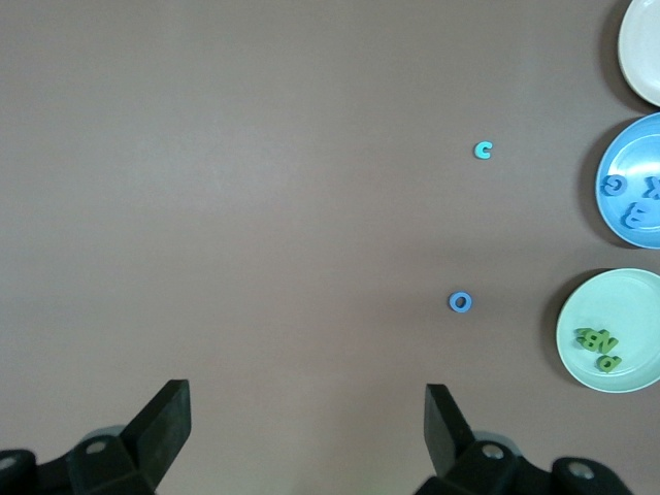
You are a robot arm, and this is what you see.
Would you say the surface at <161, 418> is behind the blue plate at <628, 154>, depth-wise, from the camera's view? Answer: no
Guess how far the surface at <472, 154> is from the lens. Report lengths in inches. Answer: The surface at <472, 154> sits about 23.7 in away.
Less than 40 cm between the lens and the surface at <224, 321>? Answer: no
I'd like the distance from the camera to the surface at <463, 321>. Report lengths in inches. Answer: That's 25.1 in.
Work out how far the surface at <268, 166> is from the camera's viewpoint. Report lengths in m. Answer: The depth is 0.612 m.
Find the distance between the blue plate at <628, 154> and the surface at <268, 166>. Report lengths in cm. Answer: Roughly 53.9 cm in a straight line.
